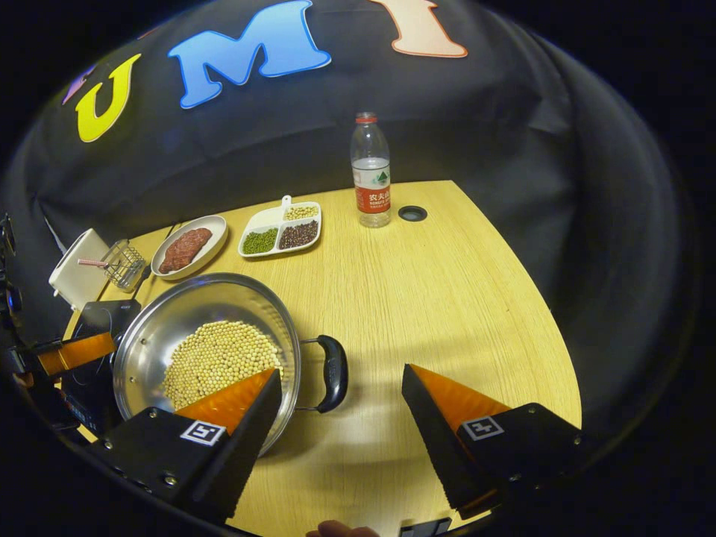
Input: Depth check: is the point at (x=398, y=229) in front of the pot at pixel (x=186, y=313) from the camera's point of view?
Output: No.
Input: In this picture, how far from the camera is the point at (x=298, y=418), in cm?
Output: 19.7
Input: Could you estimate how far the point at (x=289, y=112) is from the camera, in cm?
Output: 37.2
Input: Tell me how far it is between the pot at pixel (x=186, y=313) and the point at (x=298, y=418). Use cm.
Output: 22.9
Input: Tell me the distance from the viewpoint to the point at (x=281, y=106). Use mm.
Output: 356
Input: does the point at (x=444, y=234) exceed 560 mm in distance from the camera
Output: No.
